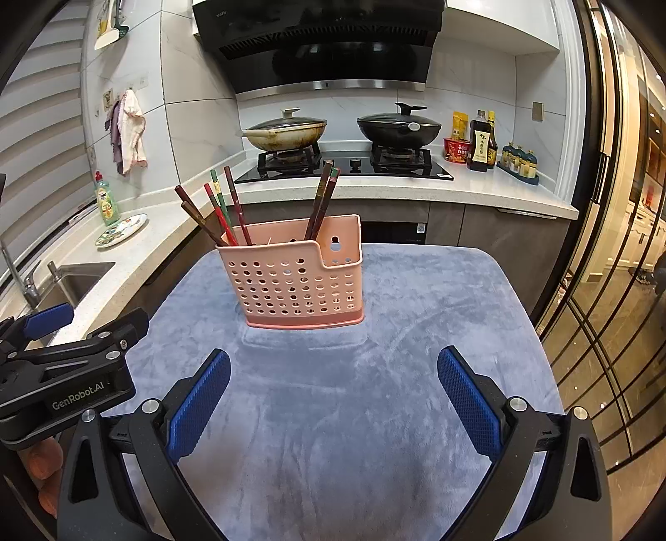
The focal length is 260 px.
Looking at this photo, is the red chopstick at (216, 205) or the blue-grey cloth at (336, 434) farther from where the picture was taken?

the red chopstick

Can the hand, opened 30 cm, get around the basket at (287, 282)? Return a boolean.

true

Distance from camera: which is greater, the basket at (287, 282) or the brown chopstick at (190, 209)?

the basket

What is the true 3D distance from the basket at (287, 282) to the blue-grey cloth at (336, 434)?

19.6 cm

